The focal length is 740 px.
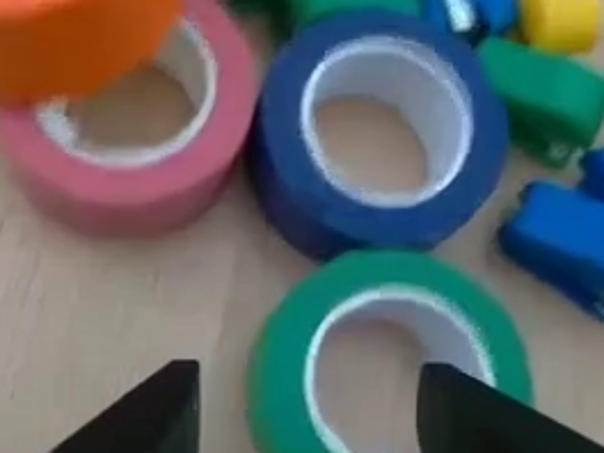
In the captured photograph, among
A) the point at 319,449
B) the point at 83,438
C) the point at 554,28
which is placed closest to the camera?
the point at 83,438

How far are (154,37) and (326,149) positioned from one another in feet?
0.189

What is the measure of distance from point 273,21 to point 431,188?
0.224 feet

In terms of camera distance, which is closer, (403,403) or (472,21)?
(403,403)

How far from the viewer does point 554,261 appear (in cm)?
19.0

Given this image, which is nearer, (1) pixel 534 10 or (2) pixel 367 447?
(2) pixel 367 447

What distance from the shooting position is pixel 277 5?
0.205 m

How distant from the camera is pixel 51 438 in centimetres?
16.2

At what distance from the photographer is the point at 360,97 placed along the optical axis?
0.208 m

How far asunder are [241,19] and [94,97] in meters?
0.046

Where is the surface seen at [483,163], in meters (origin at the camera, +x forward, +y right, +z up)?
(0.183, 0.043, 0.015)

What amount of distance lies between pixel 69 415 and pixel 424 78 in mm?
119

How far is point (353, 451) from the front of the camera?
0.577 ft

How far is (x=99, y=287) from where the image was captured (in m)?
0.175

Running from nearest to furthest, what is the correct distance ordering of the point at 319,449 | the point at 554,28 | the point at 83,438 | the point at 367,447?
1. the point at 83,438
2. the point at 319,449
3. the point at 367,447
4. the point at 554,28

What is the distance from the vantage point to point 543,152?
211mm

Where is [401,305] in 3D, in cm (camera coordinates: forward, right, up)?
(17.1, 2.2, -1.8)

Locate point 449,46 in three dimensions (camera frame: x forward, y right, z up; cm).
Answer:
(19.1, 3.6, 4.4)

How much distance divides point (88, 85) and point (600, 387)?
14.7 cm

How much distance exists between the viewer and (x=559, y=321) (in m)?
0.199

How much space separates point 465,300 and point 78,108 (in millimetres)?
107

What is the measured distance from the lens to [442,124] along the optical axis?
195 mm

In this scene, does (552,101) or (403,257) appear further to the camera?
(552,101)
